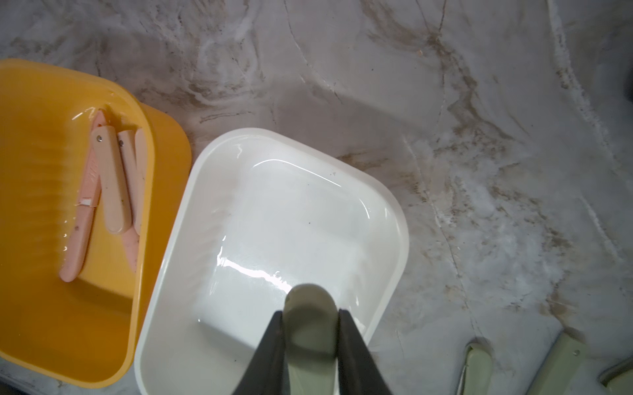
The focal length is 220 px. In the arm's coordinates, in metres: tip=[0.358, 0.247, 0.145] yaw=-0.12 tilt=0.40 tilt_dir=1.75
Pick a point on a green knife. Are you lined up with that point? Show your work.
Green knife: at (310, 298)
Where the gripper would land: (313, 323)
Error right in the image ≈ 0.000 m
Error up in the image ≈ 0.016 m
Image right, in the arm's axes = (cos(yaw), sin(yaw)) = (cos(-0.12), sin(-0.12)) = (0.993, -0.120)
Image up, in the arm's axes = (-sin(yaw), cos(yaw)) = (0.120, 0.993)
Move = error right × image right + error up × image up = 0.000 × (0.993, -0.120) + 0.016 × (0.120, 0.993) = (0.002, 0.016) m
New position = tip + move = (0.358, 0.247) + (0.002, 0.016) = (0.360, 0.263) m
Length of the move = √(0.002² + 0.016²) = 0.016 m
Lined up (within 0.02 m)? 0.016 < 0.02, so yes
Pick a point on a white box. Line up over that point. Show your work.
White box: at (401, 239)
Where the gripper would land: (313, 323)
Error right in the image ≈ 0.051 m
Error up in the image ≈ 0.020 m
Image right, in the arm's axes = (cos(yaw), sin(yaw)) = (cos(-0.12), sin(-0.12)) = (0.993, -0.120)
Image up, in the arm's axes = (-sin(yaw), cos(yaw)) = (0.120, 0.993)
Move = error right × image right + error up × image up = 0.051 × (0.993, -0.120) + 0.020 × (0.120, 0.993) = (0.053, 0.014) m
New position = tip + move = (0.358, 0.247) + (0.053, 0.014) = (0.411, 0.261) m
Length of the move = √(0.053² + 0.014²) = 0.055 m
Lined up to begin with (within 0.02 m)? 0.055 ≥ 0.02, so no
